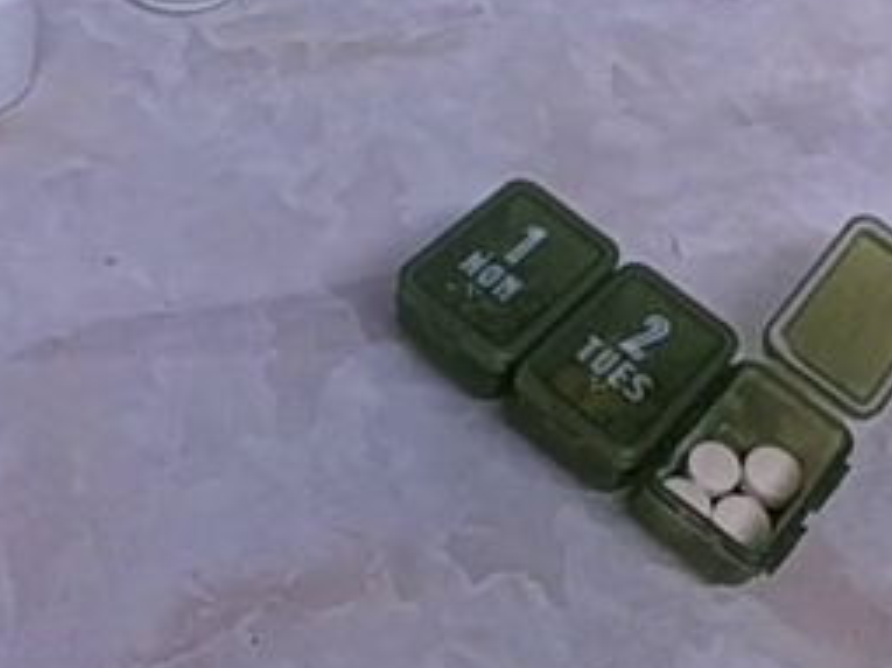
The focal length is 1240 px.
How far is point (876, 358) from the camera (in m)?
0.245
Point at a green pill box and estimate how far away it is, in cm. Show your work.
Position in the image: (519, 260)
Endpoints: (432, 356), (562, 205)
Size in pixels = √((562 - 432)² + (356 - 205)²) = 199 px
Physical size ≈ 4.1 cm
Distance from the camera = focal length · physical size / size in pixels = 1240 · 4.1 / 199 = 25.5 cm
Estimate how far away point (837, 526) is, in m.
0.242
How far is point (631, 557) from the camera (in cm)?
22.6
